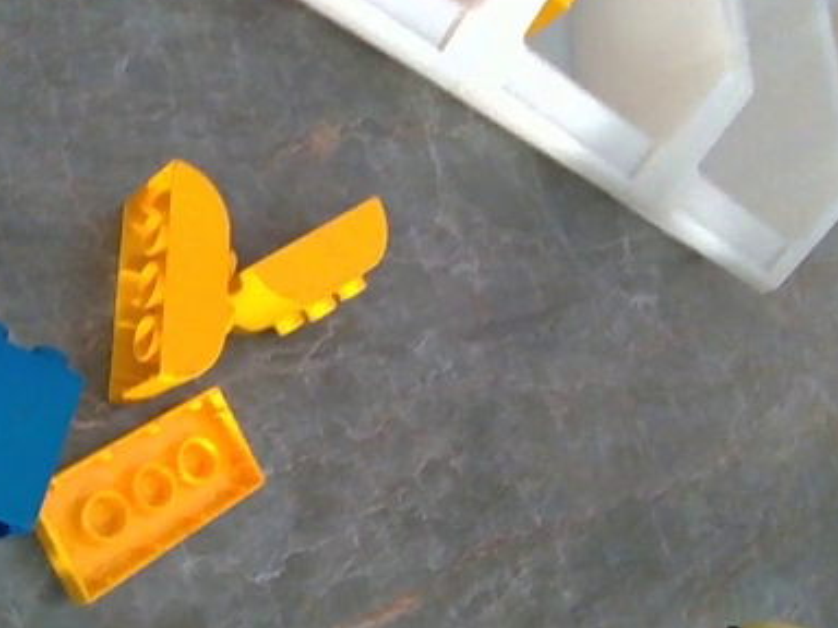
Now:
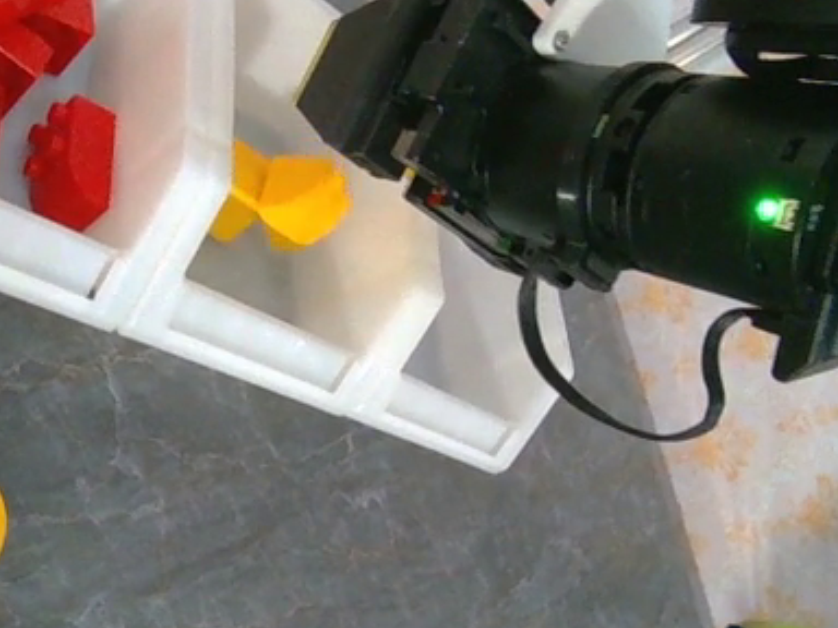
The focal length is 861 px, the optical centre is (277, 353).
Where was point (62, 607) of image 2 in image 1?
[404, 334]
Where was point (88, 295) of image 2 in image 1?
[439, 47]
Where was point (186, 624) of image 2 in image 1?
[499, 374]
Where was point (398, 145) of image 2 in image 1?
moved
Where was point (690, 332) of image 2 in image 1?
out of view
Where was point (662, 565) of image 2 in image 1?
out of view
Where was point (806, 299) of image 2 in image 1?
moved
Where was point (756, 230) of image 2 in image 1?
out of view
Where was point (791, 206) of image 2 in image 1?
out of view
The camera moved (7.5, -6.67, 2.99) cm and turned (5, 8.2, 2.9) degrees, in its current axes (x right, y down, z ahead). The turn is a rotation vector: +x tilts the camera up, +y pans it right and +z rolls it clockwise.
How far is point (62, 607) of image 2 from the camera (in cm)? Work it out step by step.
In image 1: (404, 334)
Lens distortion: small
Corrected for the turn = (404, 334) rotated by (-5, -8.2, -2.9) degrees = (281, 406)
Parallax in x = 281 - 62 = 219 px
Pixels from centre = 281 - 277 = 4 px
Depth = (focal length * move right - pixels from centre * move ahead) / parallax = (861 * 7.5 - 4 * 2.99) / 219 = (6457.5 - 11.96) / 219 = 6445.54 / 219 = 29.4 cm
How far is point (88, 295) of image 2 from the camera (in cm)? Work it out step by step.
In image 1: (439, 47)
Lens distortion: small
Corrected for the turn = (439, 47) rotated by (-5, -8.2, -2.9) degrees = (298, 129)
Parallax in x = 298 - 88 = 210 px
Pixels from centre = 298 - 277 = 21 px
Depth = (focal length * move right - pixels from centre * move ahead) / parallax = (861 * 7.5 - 21 * 2.99) / 210 = (6457.5 - 62.79) / 210 = 6394.71 / 210 = 30.5 cm
